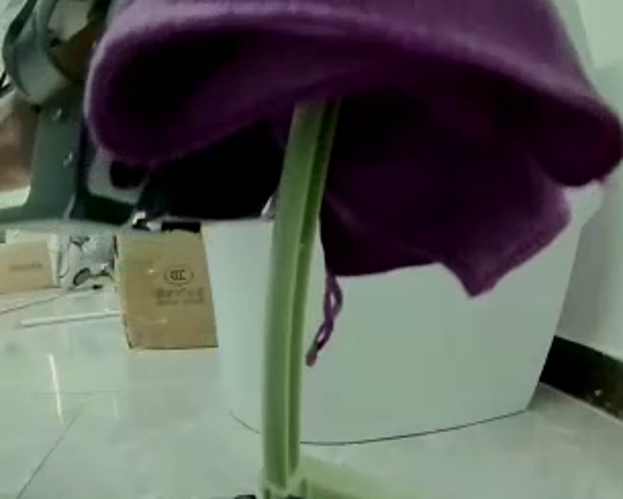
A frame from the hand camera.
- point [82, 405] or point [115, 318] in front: Point [82, 405].
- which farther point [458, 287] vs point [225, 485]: Point [458, 287].
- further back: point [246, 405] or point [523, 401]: Point [523, 401].
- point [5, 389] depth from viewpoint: 34.8 cm.
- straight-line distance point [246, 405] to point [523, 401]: 40.9 cm.
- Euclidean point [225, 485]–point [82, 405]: 28.6 cm.
